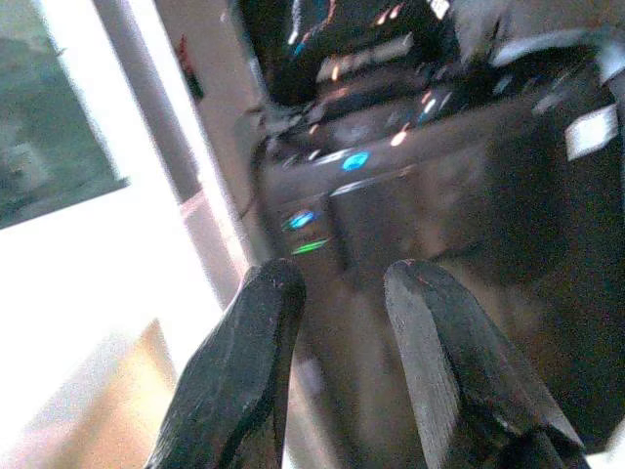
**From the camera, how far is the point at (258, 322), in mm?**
Approx. 69 mm

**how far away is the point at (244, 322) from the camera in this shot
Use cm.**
Approx. 6.9 cm

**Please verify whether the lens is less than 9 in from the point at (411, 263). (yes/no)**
Yes

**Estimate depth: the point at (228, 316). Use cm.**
Approx. 7.5 cm

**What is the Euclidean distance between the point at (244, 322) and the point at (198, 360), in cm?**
Approx. 0.9 cm

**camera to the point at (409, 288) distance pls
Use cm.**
Approx. 8.2 cm

